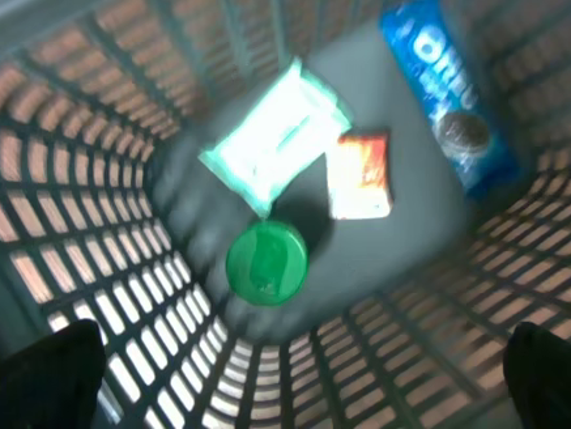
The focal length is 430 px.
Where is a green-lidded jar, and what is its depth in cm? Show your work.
Pixel: (268, 253)
Edge pixels: (267, 221), (267, 305)
Span in the image = 305 - 221 = 84 px
Actual span ≈ 6.5 cm
Distance = focal length × actual span / span in the image = 430 × 6.5 / 84 = 33.3 cm
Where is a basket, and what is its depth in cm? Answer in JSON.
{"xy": [68, 60], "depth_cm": 22.2}
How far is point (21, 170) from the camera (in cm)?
23.2
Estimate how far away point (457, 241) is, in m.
0.414
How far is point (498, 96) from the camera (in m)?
0.421
